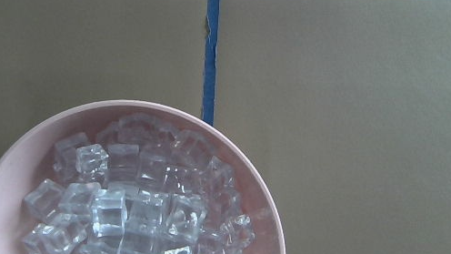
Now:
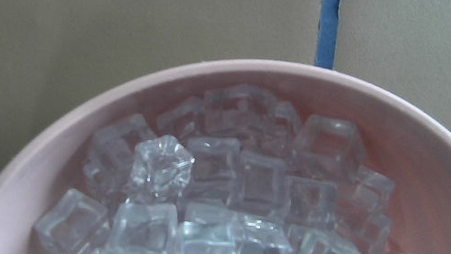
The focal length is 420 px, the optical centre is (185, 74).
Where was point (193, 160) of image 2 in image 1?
[109, 157]
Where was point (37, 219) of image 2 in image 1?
[25, 195]
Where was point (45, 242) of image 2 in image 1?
[31, 210]
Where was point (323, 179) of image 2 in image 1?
[190, 167]
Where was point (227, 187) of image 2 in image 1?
[132, 173]
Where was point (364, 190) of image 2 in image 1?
[215, 172]
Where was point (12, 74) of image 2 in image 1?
[15, 112]
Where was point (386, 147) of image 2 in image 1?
[219, 145]
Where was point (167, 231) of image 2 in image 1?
[95, 198]
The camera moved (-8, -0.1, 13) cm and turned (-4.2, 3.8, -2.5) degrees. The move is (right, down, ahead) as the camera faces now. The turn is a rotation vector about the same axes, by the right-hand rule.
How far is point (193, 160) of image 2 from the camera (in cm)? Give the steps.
Same point in image 1: (109, 157)
Lens distortion: small
Without the rotation = (109, 157) rotated by (4.2, -3.8, 2.5) degrees = (78, 122)
Disparity in x = 78 − 193 = -115 px
Pixels from centre = 78 − 185 = -107 px
Depth = (focal length × move right − pixels from centre × move ahead) / disparity = (420 × (-8) − (-107) × 13) / (-115) = (-3360 − (-1391)) / (-115) = -1969 / (-115) = 17.1 cm
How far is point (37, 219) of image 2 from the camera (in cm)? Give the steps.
Same point in image 1: (25, 195)
Lens distortion: small
Without the rotation = (25, 195) rotated by (4.2, -3.8, 2.5) degrees = (-9, 157)
Disparity in y = 157 − 219 = -62 px
Pixels from centre = 157 − 74 = 83 px
Depth = (focal length × move down − pixels from centre × move ahead) / disparity = (420 × (-0.1) − 83 × 13) / (-62) = (-42 − 1079) / (-62) = -1121 / (-62) = 18.1 cm
